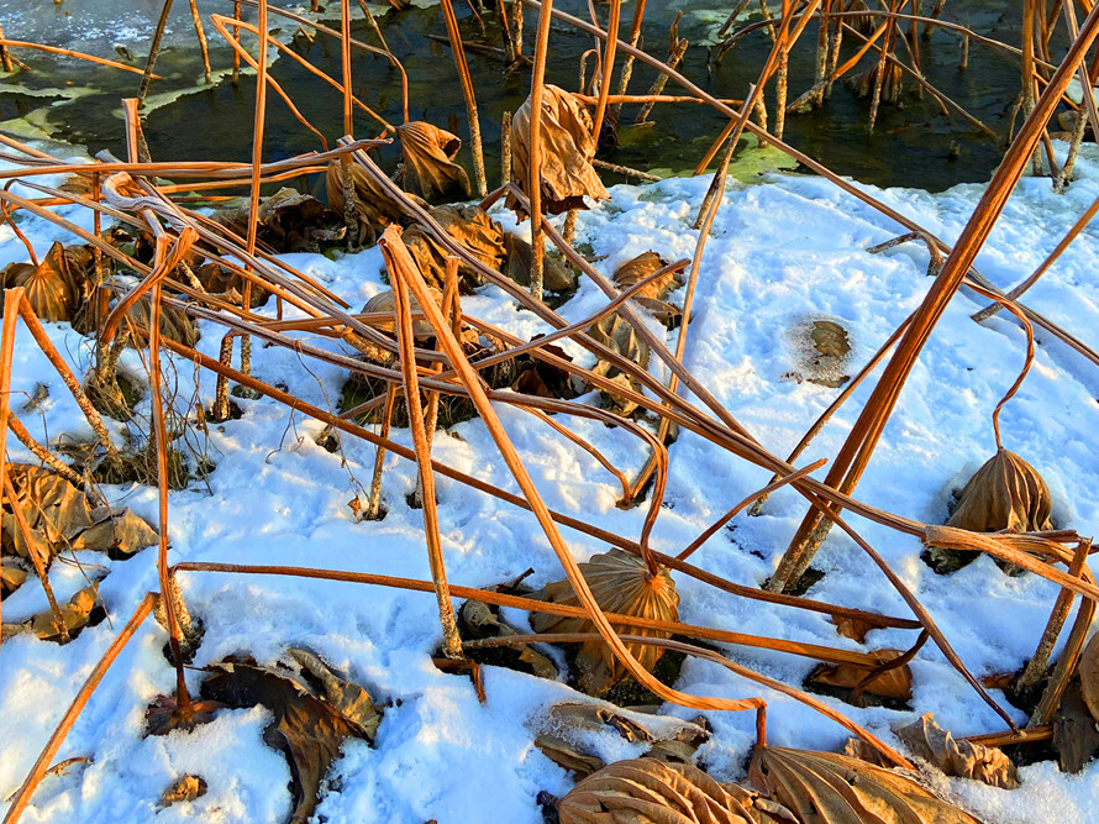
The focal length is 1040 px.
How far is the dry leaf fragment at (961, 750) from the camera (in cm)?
100.6
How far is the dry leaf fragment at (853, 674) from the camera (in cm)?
109.9
